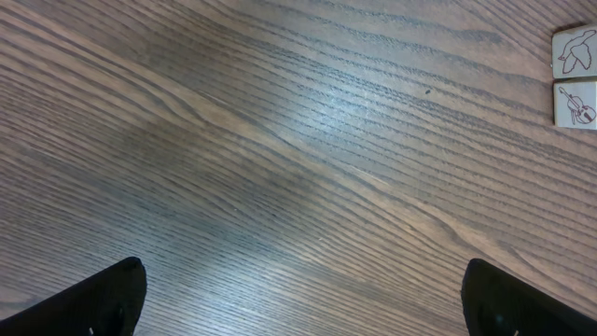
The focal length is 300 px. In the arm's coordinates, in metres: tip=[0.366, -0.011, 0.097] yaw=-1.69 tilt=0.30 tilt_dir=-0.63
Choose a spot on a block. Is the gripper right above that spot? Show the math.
Block: pixel (575, 93)
Spot straight below the gripper: (274, 189)
Gap right in the picture ≈ 0.192 m
Gap up in the picture ≈ 0.062 m
Picture right, in the arm's axes = (cos(yaw), sin(yaw)) = (cos(-1.69), sin(-1.69)) = (-0.119, -0.993)
Picture up, in the arm's axes = (-sin(yaw), cos(yaw)) = (0.993, -0.119)
Move = gap right × picture right + gap up × picture up = 0.192 × (-0.119, -0.993) + 0.062 × (0.993, -0.119) = (0.039, -0.198) m
New position = tip + move = (0.366, -0.011) + (0.039, -0.198) = (0.405, -0.209) m
Length of the move = √(0.039² + (-0.198)²) = 0.202 m
Lined up (within 0.02 m)? 0.202 ≥ 0.02, so no
